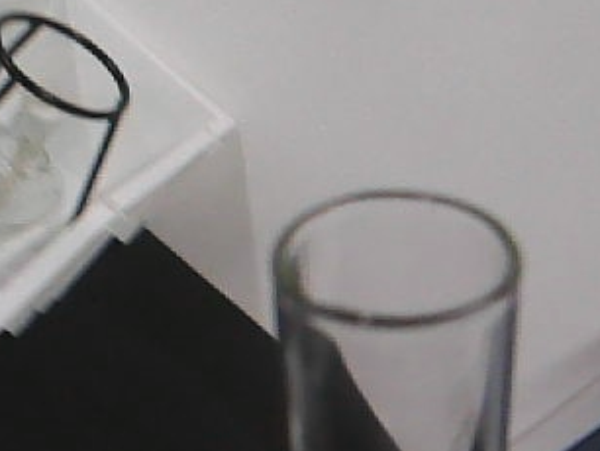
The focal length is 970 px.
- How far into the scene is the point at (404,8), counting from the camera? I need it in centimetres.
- 61.7 cm.
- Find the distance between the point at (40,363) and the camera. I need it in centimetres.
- 57.3 cm.
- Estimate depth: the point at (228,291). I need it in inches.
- 28.6 in.
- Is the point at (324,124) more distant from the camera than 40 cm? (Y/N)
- Y.
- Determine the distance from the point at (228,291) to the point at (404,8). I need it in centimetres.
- 24.7 cm.
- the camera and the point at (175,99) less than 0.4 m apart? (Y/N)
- N.
